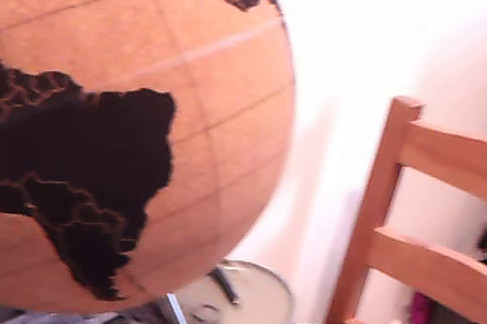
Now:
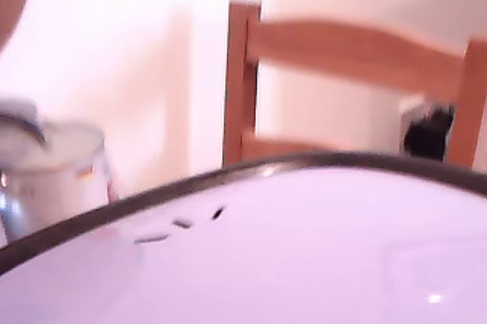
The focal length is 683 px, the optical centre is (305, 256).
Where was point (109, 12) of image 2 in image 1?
hidden
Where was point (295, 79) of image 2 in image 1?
hidden
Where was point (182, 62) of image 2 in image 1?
[323, 146]
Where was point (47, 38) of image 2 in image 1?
hidden
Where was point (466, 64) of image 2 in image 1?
out of view
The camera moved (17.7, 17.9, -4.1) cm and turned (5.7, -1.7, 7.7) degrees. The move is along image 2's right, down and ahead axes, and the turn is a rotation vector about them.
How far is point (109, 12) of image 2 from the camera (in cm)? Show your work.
Match in image 1: hidden, so can't triangulate
Estimated depth ~ 71.9 cm
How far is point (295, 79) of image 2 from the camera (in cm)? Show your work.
Match in image 1: hidden, so can't triangulate
Estimated depth ~ 94.9 cm
